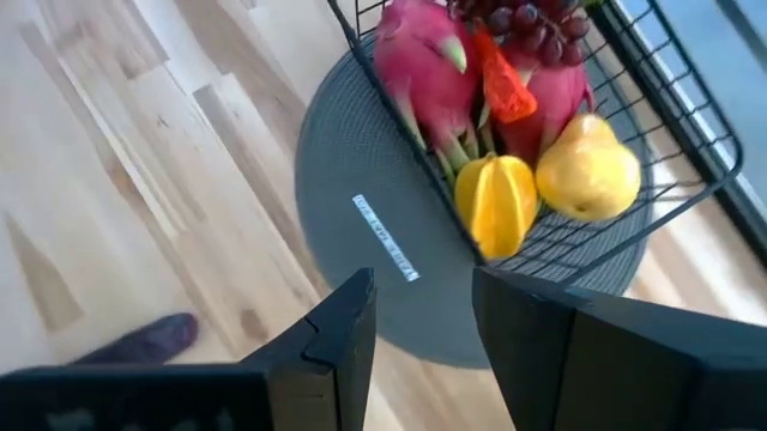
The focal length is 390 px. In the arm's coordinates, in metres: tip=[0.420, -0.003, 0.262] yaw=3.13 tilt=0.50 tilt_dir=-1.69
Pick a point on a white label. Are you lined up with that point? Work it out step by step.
White label: at (403, 263)
Spot straight below the gripper: (385, 272)
Offset right in the picture ≈ 0.017 m
Offset up in the picture ≈ 0.008 m
Picture right, in the arm's axes = (cos(yaw), sin(yaw)) = (cos(3.13), sin(3.13)) = (-1.000, 0.012)
Picture up, in the arm's axes = (-sin(yaw), cos(yaw)) = (-0.012, -1.000)
Move = offset right × picture right + offset up × picture up = 0.017 × (-1.000, 0.012) + 0.008 × (-0.012, -1.000) = (-0.017, -0.008) m
Goal = tip + move = (0.420, -0.003) + (-0.017, -0.008) = (0.403, -0.011) m
Length of the move = √((-0.017)² + (-0.008)²) = 0.019 m
Lined up (within 0.02 m)? 0.019 < 0.02, so yes
